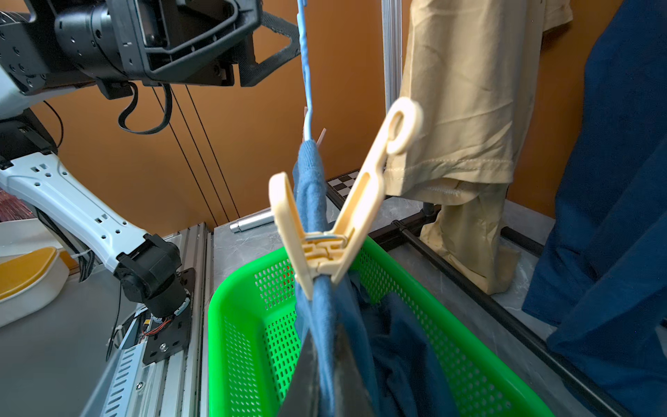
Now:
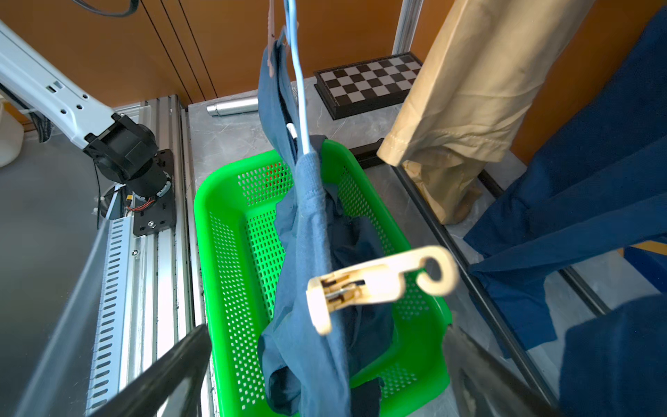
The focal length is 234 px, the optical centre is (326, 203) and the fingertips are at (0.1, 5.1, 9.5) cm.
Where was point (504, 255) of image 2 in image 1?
[578, 313]
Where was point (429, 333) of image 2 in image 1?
out of view
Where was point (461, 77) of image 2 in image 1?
[434, 105]
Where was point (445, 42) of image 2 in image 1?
[408, 79]
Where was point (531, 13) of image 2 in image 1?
[471, 46]
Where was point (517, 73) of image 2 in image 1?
[482, 92]
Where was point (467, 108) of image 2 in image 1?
[452, 134]
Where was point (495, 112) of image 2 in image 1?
[479, 130]
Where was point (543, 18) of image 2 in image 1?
[483, 47]
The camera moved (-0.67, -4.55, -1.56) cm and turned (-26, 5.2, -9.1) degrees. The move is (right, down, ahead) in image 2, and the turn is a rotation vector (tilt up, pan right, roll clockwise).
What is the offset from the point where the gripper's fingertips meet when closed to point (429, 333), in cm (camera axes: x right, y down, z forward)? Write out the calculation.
In image 1: out of view, so can't triangulate
Depth ≈ 28.7 cm
Right of the camera ≈ 12.7 cm
Down from the camera ≈ 14.9 cm
Offset = (right, down, depth) - fingertips = (12.7, 14.9, 28.7) - (0.1, 5.1, 9.5) = (12.6, 9.8, 19.2) cm
Between the fingers? no
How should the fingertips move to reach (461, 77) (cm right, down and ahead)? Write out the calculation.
In image 1: (434, 105)
Lens distortion: small
Without the rotation = (434, 105) rotated by (26, -5.2, 9.1) degrees = (470, -25)
Parallax in y = -25 - 77 = -102 px
Pixels from centre = -25 - 203 = -228 px
Depth = (focal length · move down - pixels from centre · move ahead) / parallax = (234 · (-4.55) - (-228) · (-1.56)) / (-102) = (-1064.7 - 355.68) / (-102) = -1420.38 / (-102) = 13.9 cm
Right of the camera ≈ 8.0 cm
Down from the camera ≈ -7.0 cm
Offset = (right, down, depth) - fingertips = (8.0, -7.0, 13.9) - (0.1, 5.1, 9.5) = (7.9, -12.1, 4.4) cm
Between the fingers? no
